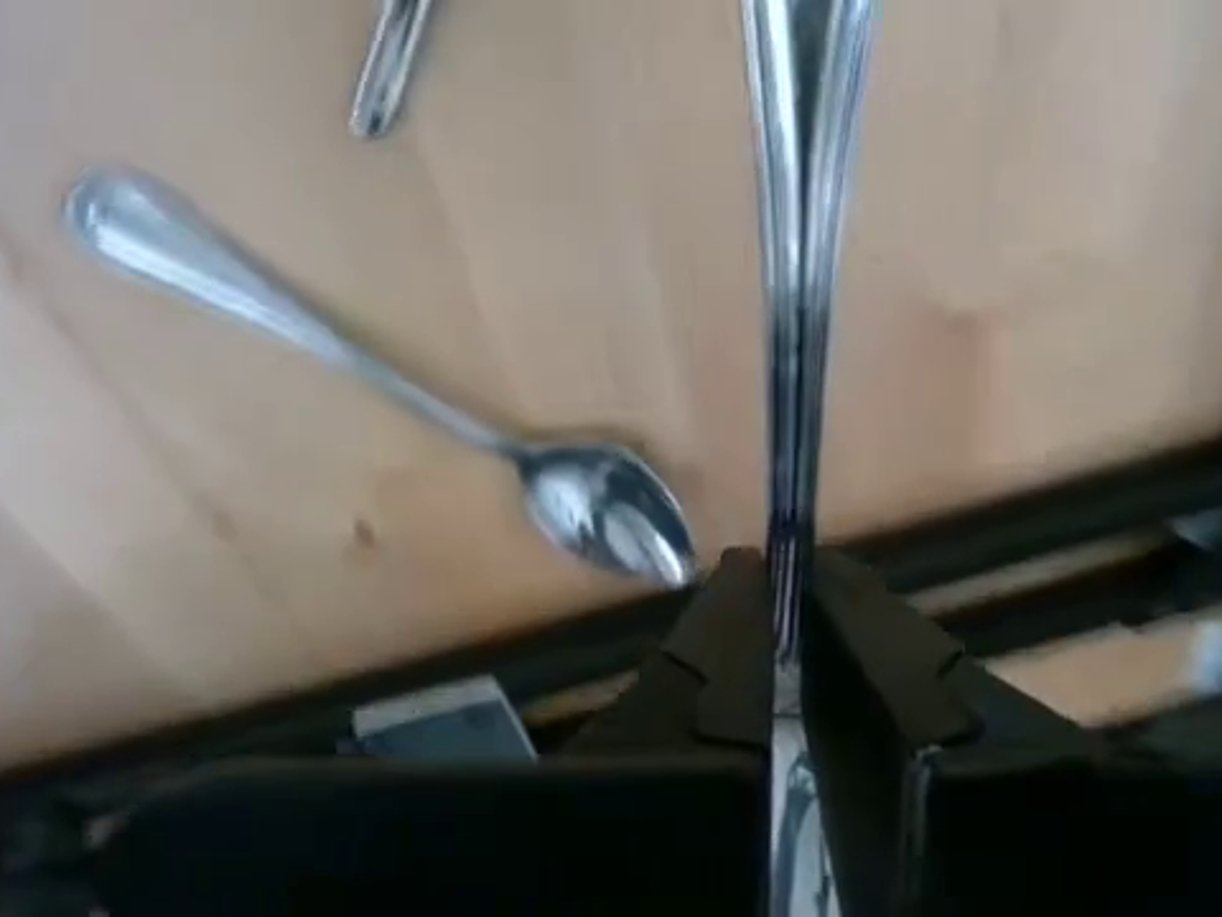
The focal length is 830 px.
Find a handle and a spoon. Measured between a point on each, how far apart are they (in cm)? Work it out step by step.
Handle: at (136, 225), depth ≈ 18.7 cm
Spoon: at (607, 513), depth ≈ 24.6 cm
Difference across the image ≈ 12.2 cm
Depth difference = 24.6 - 18.7 = 5.9 cm
Distance = sqrt(difference across the image^2 + depth difference^2) = sqrt(12.2^2 + 5.9^2) = 13.6 cm
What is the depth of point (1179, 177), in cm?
23.4
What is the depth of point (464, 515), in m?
0.254
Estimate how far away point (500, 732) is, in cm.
28.5
